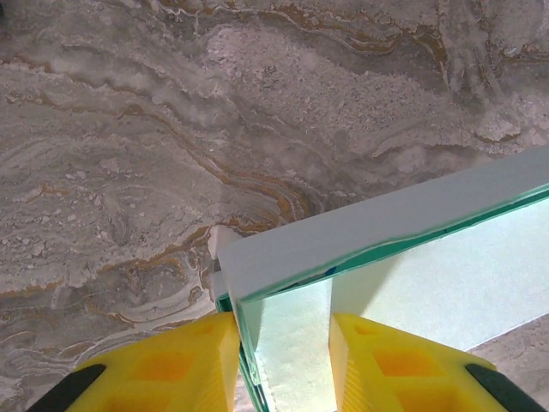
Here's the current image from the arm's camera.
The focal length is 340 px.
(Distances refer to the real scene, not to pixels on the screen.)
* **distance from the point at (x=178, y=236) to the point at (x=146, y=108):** 7.7 cm
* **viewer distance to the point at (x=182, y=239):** 19.0 cm
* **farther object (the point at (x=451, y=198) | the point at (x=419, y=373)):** the point at (x=451, y=198)
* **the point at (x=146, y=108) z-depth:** 19.4 cm
